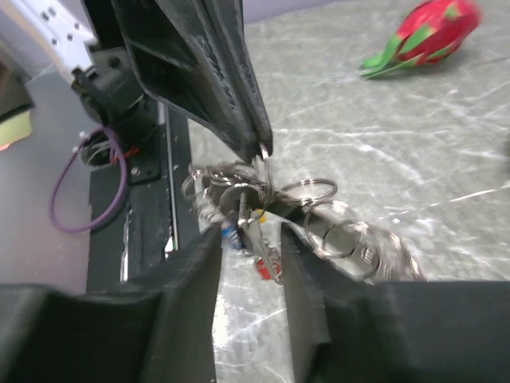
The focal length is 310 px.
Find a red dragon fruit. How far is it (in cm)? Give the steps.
Position in the image: (436, 27)
Edge pixels: (402, 22), (439, 60)
Size in pixels = √((439 − 402)² + (60 − 22)²) = 53 px
True size ≈ 8.6 cm
Distance = focal length × true size / size in pixels = 310 × 8.6 / 53 = 50.3 cm
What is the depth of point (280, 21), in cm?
66.0
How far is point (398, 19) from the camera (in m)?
0.614
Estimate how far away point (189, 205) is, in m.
0.457
